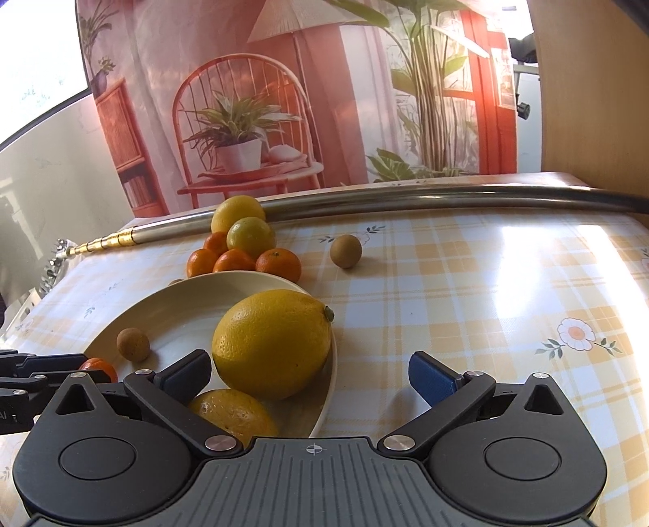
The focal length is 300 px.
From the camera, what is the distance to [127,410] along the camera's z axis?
7.4 centimetres

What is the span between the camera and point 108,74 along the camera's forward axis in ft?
2.085

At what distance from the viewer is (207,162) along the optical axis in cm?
78.9

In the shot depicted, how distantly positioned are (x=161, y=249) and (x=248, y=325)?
319mm

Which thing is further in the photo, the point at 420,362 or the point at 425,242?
the point at 425,242

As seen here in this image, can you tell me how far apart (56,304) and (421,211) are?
52.1 cm

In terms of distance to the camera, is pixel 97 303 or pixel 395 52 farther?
pixel 395 52

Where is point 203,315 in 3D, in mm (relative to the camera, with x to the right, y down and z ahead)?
(-85, 25, 230)

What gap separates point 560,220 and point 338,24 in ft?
1.978

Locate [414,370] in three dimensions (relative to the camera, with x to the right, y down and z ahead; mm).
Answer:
(45, 38, 124)

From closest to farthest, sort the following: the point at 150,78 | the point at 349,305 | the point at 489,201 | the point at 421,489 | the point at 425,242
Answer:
the point at 421,489
the point at 349,305
the point at 425,242
the point at 489,201
the point at 150,78

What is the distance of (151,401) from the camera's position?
0.069m

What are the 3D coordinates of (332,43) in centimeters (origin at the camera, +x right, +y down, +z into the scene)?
(4.7, -53.8, 52.4)

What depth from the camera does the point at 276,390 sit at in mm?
132

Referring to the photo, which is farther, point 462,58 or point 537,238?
point 462,58

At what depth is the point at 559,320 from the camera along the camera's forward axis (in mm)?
152

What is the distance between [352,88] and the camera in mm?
589

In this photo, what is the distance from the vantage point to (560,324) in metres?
0.149

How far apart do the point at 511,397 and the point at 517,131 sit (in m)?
0.719

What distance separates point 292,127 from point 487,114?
1.553ft

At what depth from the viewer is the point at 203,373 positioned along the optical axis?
0.125 meters

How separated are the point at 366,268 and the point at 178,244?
270 millimetres

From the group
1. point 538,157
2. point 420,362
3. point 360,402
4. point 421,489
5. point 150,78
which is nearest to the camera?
point 421,489
